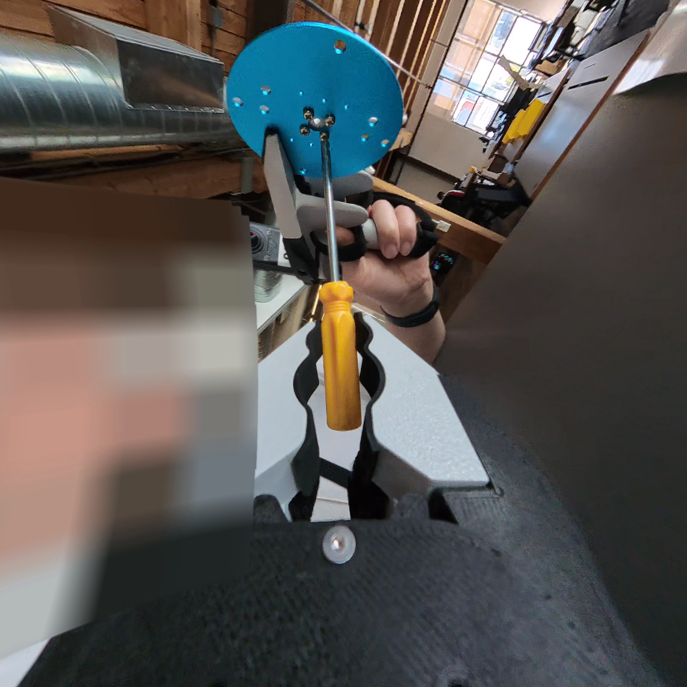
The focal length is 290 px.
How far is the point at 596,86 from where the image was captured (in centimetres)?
160.8

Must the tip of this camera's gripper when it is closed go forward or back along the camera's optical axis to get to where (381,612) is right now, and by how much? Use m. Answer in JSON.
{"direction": "back", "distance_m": 0.111}

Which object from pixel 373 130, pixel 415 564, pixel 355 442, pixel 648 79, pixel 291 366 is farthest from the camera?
pixel 355 442

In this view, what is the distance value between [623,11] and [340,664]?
246.90 inches

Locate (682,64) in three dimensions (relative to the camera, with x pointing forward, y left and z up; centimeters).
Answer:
(14.7, -17.3, 14.3)

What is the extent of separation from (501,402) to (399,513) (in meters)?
0.161

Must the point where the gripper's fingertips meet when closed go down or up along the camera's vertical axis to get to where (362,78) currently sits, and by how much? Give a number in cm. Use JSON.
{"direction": "up", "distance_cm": 9.6}

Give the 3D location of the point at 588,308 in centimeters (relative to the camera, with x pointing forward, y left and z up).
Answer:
(15.1, -12.8, 1.8)

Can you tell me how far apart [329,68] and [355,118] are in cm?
2.2

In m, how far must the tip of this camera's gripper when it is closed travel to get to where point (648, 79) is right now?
0.247

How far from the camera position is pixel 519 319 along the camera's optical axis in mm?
219

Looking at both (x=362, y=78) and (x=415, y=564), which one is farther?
(x=362, y=78)

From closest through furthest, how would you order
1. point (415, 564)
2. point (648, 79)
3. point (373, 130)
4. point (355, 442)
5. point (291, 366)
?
point (415, 564) < point (291, 366) < point (373, 130) < point (648, 79) < point (355, 442)

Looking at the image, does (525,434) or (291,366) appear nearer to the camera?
(291,366)

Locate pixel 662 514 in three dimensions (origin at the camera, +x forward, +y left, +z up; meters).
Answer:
(0.082, -0.090, -0.049)

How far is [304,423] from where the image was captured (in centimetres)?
7.8

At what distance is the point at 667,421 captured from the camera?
91mm

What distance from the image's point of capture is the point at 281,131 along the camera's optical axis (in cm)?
14.4

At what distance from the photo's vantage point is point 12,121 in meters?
1.024

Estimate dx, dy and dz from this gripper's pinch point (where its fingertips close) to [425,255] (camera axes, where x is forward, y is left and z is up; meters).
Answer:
(0.109, -0.077, 0.067)

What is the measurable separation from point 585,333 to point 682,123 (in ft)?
0.398

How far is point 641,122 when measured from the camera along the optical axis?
0.613 feet

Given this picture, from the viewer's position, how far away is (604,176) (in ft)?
0.655

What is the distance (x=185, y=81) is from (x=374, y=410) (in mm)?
2208

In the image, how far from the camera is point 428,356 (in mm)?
390

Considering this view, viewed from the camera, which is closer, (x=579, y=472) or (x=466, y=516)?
(x=466, y=516)

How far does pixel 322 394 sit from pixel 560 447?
0.262 m
